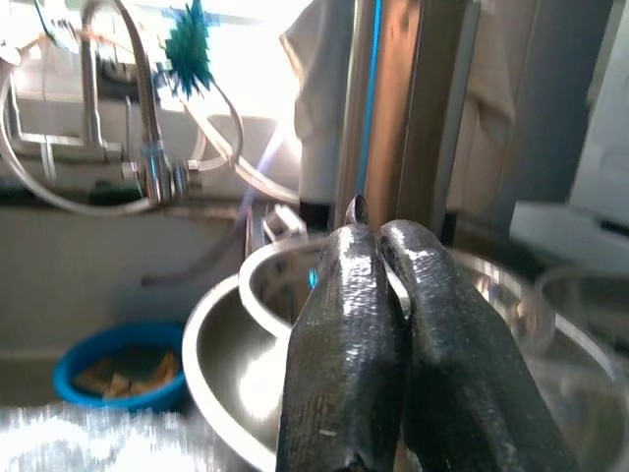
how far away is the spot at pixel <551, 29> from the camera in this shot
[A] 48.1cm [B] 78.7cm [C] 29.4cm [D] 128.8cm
A
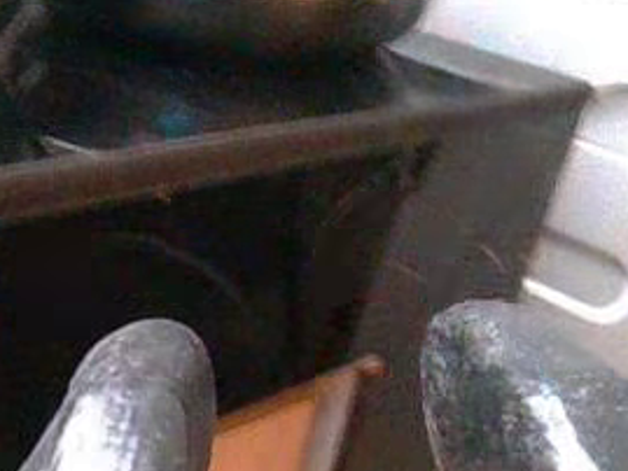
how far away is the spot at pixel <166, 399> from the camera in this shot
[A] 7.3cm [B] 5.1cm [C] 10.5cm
A
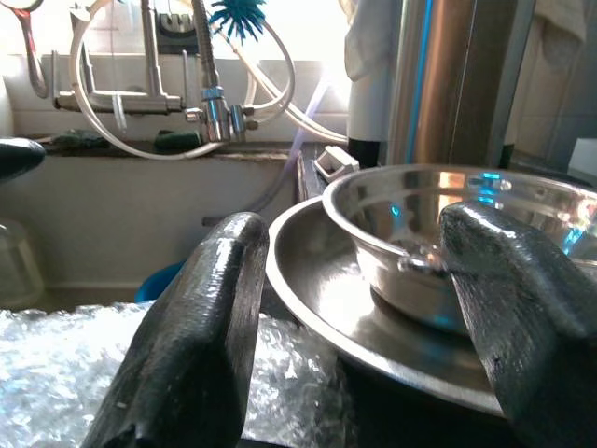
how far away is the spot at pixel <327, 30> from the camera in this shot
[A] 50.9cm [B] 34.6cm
A
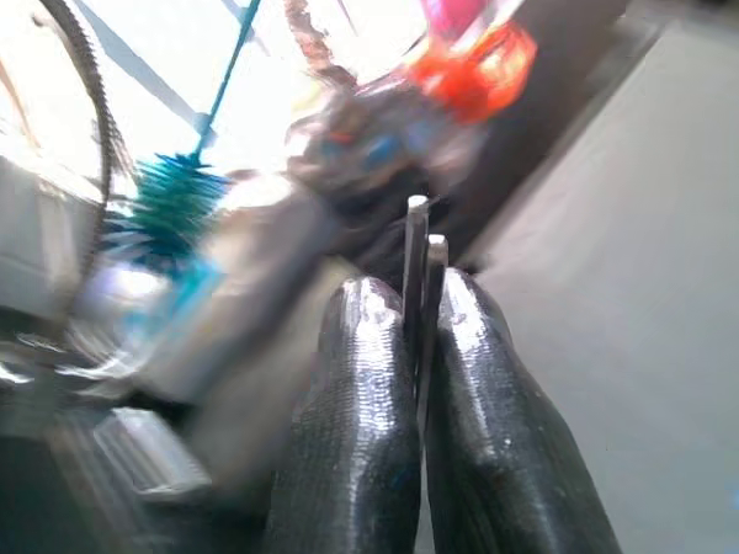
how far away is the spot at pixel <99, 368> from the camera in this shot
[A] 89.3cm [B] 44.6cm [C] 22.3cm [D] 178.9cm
B
